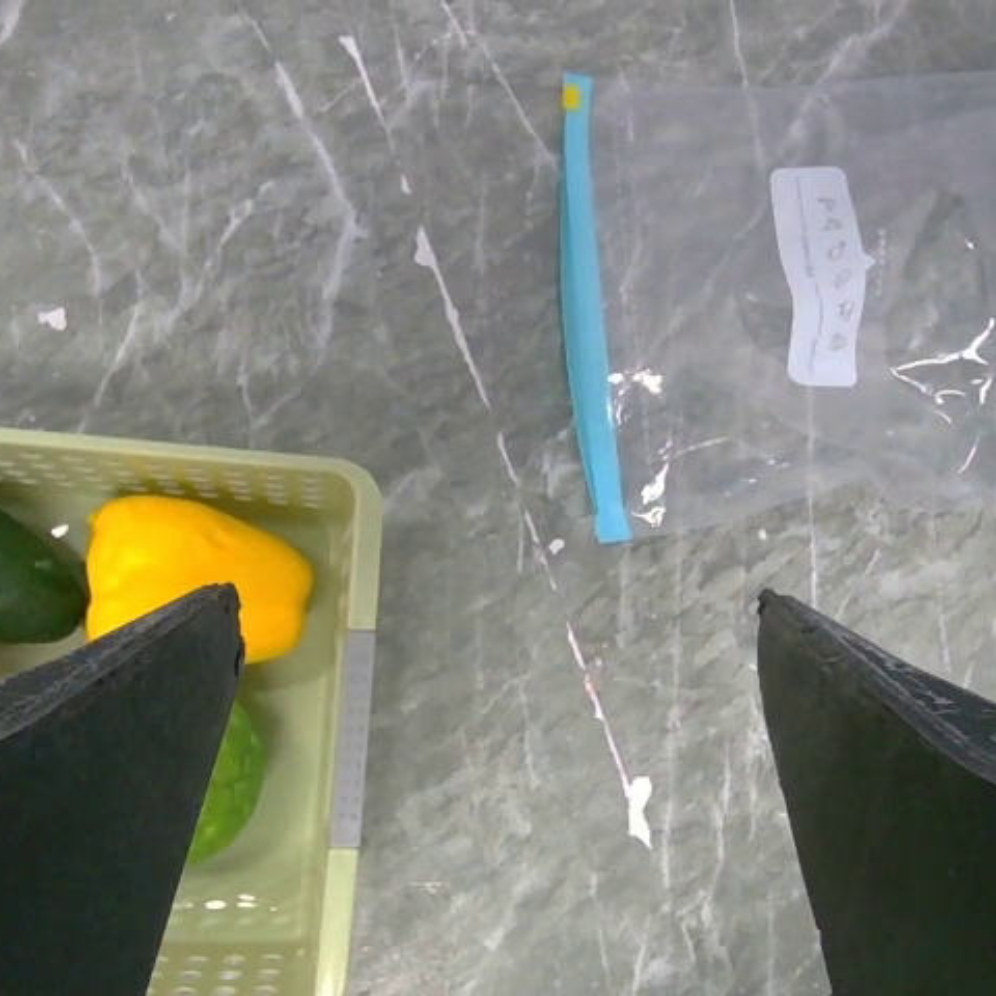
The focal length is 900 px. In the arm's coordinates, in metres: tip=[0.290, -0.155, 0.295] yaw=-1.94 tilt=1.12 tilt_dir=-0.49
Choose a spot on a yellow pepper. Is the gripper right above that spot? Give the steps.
Yellow pepper: at (169, 548)
Where the gripper would land: (381, 668)
Gap right in the picture ≈ -0.086 m
Gap up in the picture ≈ 0.041 m
Picture right, in the arm's axes = (cos(yaw), sin(yaw)) = (cos(-1.94), sin(-1.94)) = (-0.361, -0.933)
Picture up, in the arm's axes = (-sin(yaw), cos(yaw)) = (0.933, -0.361)
Move = gap right × picture right + gap up × picture up = -0.086 × (-0.361, -0.933) + 0.041 × (0.933, -0.361) = (0.069, 0.065) m
Goal = tip + move = (0.290, -0.155) + (0.069, 0.065) = (0.359, -0.090) m
Length of the move = √(0.069² + 0.065²) = 0.095 m
Lined up (within 0.02 m)? 0.095 ≥ 0.02, so no
